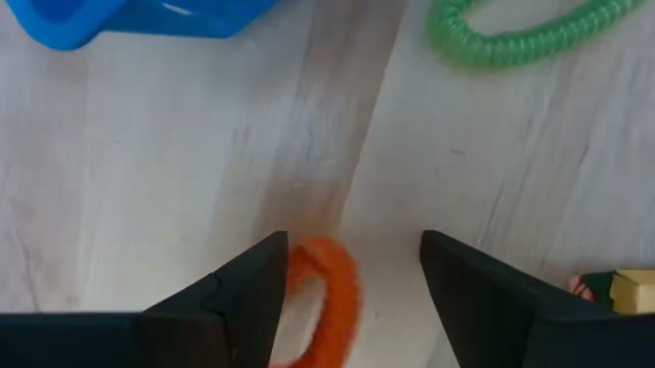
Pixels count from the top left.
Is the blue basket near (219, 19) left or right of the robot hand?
left
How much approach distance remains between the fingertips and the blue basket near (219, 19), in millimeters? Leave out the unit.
7
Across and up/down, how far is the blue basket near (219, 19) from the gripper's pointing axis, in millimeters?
41 to the left, then 68 up
